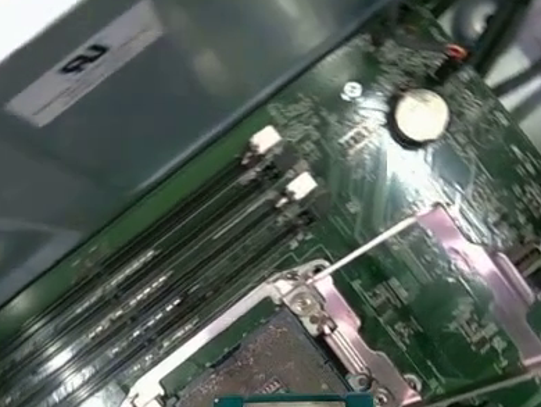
pixel (242, 160) observed depth (centimeters): 20.8
camera depth of the socket @ (258, 381) (centimeters): 20.0
pixel (440, 172) camera distance (centimeters): 21.5
camera-to-pixel (264, 150) distance (centimeters): 19.6
camera range to pixel (427, 31) (centimeters): 22.0
range to pixel (508, 246) (centimeters): 21.4
the socket @ (258, 381) distance from pixel (508, 246) (centimeters): 11.0
